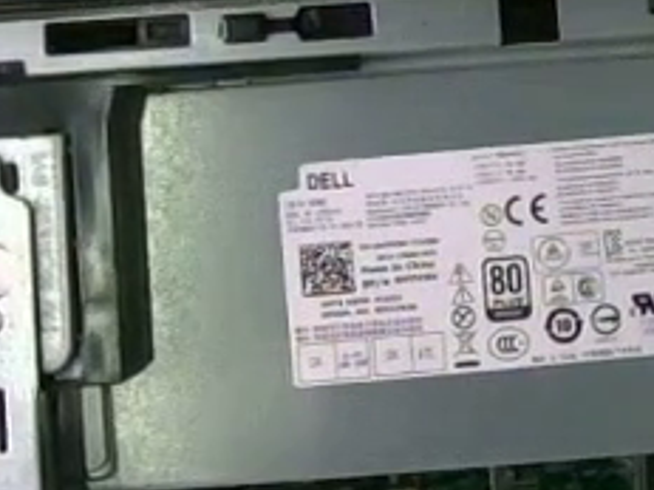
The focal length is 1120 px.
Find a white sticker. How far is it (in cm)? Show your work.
Position in the image: (525, 253)
Opposite edges: (476, 152), (495, 369)
Span in the image = sqrt((495 - 476)**2 + (369 - 152)**2) = 218 px
Actual span ~ 4.2 cm
Depth = focal length * actual span / span in the image = 1120 * 4.2 / 218 = 21.6 cm
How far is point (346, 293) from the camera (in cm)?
21.5
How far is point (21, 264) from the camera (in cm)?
19.9
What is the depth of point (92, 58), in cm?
20.6
